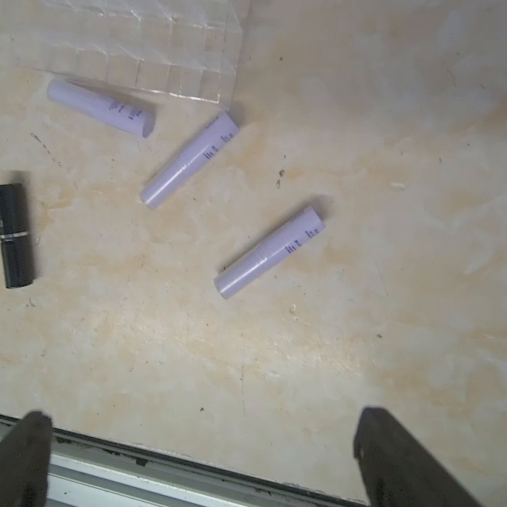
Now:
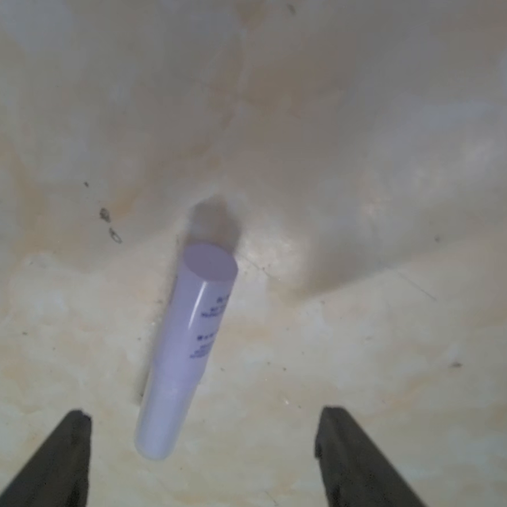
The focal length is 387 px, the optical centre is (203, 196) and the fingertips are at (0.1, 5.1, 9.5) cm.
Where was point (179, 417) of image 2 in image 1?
[232, 292]
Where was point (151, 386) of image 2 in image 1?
[234, 266]
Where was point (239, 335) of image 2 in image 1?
[296, 263]
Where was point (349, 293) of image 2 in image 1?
[355, 272]
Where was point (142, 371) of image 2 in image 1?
[236, 254]
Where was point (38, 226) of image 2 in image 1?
[249, 158]
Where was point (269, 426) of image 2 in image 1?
[273, 323]
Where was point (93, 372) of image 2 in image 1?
[210, 240]
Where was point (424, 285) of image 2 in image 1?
[386, 286]
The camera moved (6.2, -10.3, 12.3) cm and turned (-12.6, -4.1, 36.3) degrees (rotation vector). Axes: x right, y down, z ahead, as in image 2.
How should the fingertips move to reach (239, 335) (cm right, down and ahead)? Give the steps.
In image 1: (296, 263)
Lens distortion: small
With the camera's turn undone = (296, 263) rotated by (12.6, 4.1, -36.3) degrees = (320, 105)
Parallax in y = 105 − 335 = -230 px
Pixels from centre = 105 − 196 = -91 px
Depth = (focal length × move down − pixels from centre × move ahead) / parallax = (387 × (-10.3) − (-91) × 12.3) / (-230) = (-3986.1 − (-1119.3)) / (-230) = -2866.8 / (-230) = 12.5 cm
Right of the camera ≈ 1.2 cm
Down from the camera ≈ 4.1 cm
From the fingertips = (right, down, depth) − fingertips = (1.2, 4.1, 12.5) − (0.1, 5.1, 9.5) = (1.1, -1.0, 3.0) cm
Would the fingertips close on that exact spot? no
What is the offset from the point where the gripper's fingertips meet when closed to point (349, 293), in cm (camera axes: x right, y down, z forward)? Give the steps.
In image 1: (355, 272)
Lens distortion: small
With the camera's turn undone = (355, 272) rotated by (12.6, 4.1, -36.3) degrees = (378, 75)
Parallax in y = 75 − 293 = -218 px
Pixels from centre = 75 − 196 = -121 px
Depth = (focal length × move down − pixels from centre × move ahead) / parallax = (387 × (-10.3) − (-121) × 12.3) / (-218) = (-3986.1 − (-1488.3)) / (-218) = -2497.8 / (-218) = 11.5 cm
Right of the camera ≈ 4.3 cm
Down from the camera ≈ 2.7 cm
From the fingertips = (right, down, depth) − fingertips = (4.3, 2.7, 11.5) − (0.1, 5.1, 9.5) = (4.2, -2.4, 2.0) cm
Would the fingertips close on that exact spot? no
